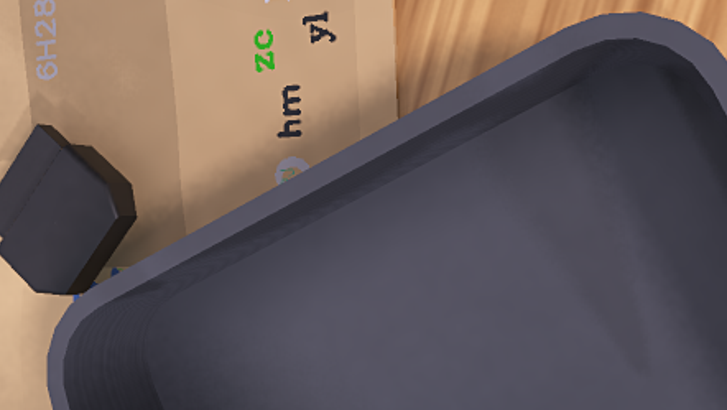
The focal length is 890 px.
Question: Please estimate how far the plug located at 60,213 lies from the surface at 620,330. Report lengths in cm. Just the number.
Answer: 11.6

Question: I want to know how far the plug located at 60,213 is from the camera. Report lengths in cm. Just the number.
Answer: 18.7

Question: How far is the surface at 196,269 from where the picture was taken? Report lengths in cm. Just the number.
Answer: 16.7

